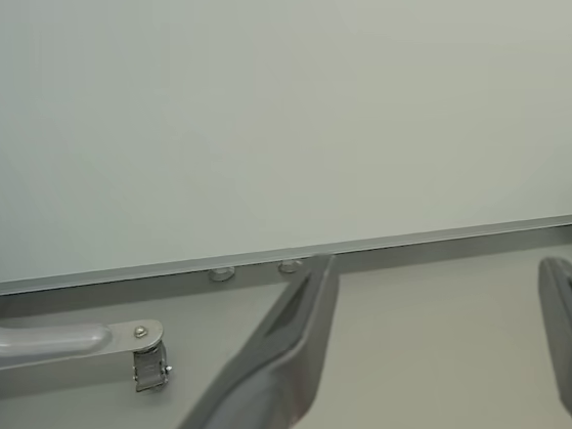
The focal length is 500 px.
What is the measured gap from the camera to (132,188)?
67.5cm

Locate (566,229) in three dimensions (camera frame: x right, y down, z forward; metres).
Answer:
(0.502, 0.024, 0.816)

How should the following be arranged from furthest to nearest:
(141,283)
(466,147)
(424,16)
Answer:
(141,283), (466,147), (424,16)

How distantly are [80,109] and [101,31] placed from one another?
9.2cm

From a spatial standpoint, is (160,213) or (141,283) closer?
(160,213)

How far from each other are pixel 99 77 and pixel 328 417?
0.455 metres

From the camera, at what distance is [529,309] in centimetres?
67.7

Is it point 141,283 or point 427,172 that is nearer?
point 427,172

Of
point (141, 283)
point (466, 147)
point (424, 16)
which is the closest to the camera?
point (424, 16)

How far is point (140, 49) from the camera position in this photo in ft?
1.916

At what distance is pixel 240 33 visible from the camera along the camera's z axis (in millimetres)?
576

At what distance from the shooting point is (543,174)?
0.691 m

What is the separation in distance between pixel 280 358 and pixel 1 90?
61.5 cm

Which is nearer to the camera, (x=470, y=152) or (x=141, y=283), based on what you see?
(x=470, y=152)

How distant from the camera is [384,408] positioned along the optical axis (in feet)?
1.931

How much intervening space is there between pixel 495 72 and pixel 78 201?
1.771 feet

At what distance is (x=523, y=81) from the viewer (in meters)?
0.611

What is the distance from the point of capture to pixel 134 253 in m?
0.730

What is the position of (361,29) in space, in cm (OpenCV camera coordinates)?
(8.6, -21.2, 57.5)

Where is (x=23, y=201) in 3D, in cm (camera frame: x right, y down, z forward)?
(-30.1, -1.4, 67.8)

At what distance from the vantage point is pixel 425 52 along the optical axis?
1.935ft

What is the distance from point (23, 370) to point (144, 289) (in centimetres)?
18.4

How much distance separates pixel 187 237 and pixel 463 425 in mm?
432
